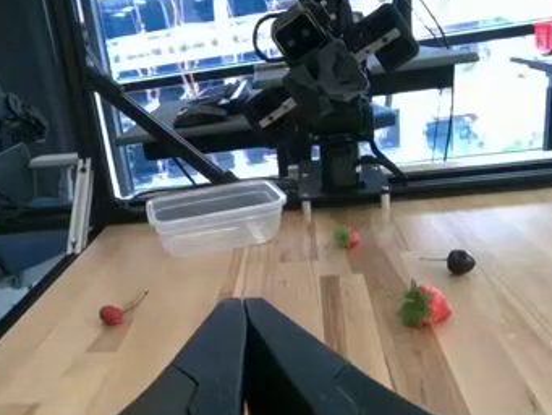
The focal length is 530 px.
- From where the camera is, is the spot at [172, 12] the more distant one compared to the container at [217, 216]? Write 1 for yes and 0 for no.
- 1
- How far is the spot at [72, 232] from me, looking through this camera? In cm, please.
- 69cm or so.
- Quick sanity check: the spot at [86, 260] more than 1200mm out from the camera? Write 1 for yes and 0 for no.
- 0
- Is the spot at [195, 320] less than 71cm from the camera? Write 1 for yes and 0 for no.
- 1
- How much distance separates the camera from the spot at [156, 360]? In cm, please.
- 43cm or so.
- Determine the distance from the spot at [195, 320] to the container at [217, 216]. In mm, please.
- I'd say 171mm.
